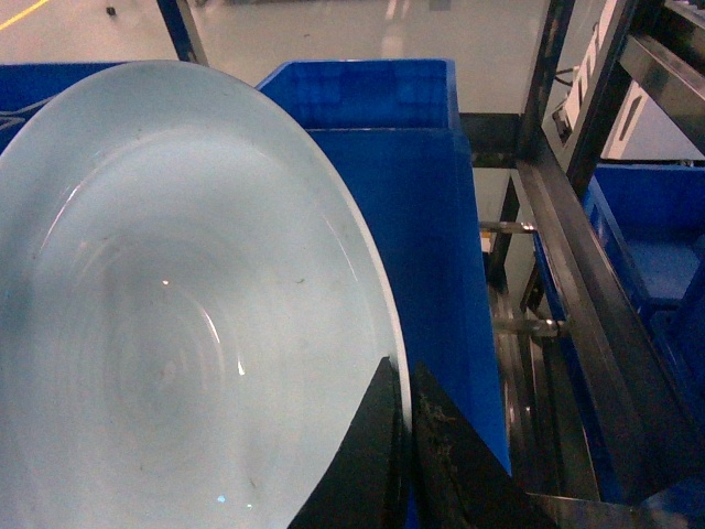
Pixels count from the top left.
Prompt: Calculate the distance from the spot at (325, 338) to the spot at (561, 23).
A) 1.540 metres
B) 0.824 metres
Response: B

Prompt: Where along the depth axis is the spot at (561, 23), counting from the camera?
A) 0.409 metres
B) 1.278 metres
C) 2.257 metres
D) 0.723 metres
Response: D

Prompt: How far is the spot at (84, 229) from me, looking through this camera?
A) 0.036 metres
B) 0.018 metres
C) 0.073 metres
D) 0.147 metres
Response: D

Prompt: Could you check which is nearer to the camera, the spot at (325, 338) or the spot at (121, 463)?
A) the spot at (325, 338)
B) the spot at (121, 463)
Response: A

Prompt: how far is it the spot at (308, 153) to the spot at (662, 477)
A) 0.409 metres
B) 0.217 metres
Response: A

